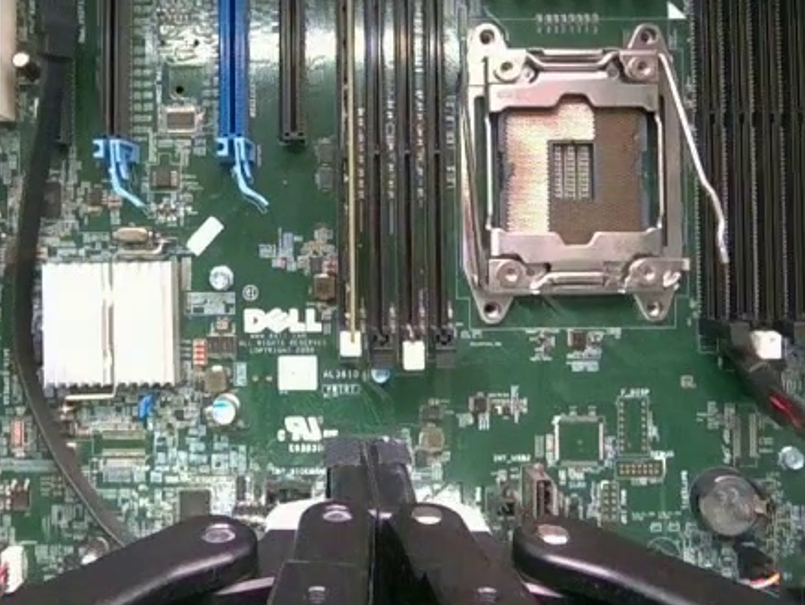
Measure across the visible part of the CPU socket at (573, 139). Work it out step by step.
Physical size ≈ 8.3 cm
Endpoints: (572, 51), (575, 294)
Size in the image = √((575 − 572)² + (294 − 51)²) = 243 px
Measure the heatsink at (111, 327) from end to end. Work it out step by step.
Physical size ≈ 4.5 cm
Endpoints: (43, 327), (177, 327)
Size in the image = 177 − 43 = 134 px
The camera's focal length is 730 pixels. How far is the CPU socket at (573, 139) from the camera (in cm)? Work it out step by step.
Distance from the camera = focal length × physical size ÷ size in the image = 730 × 8.3 ÷ 243 = 24.9 cm
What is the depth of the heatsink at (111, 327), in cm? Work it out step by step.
Distance from the camera = focal length × physical size ÷ size in the image = 730 × 4.5 ÷ 134 = 24.5 cm
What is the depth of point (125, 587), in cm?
8.8
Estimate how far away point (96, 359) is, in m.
0.241
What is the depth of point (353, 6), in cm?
24.9
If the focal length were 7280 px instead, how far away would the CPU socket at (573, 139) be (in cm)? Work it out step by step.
Distance from the camera = focal length × physical size ÷ size in the image = 7280 × 8.3 ÷ 243 = 248.7 cm
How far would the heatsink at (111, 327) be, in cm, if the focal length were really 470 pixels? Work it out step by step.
Distance from the camera = focal length × physical size ÷ size in the image = 470 × 4.5 ÷ 134 = 15.8 cm
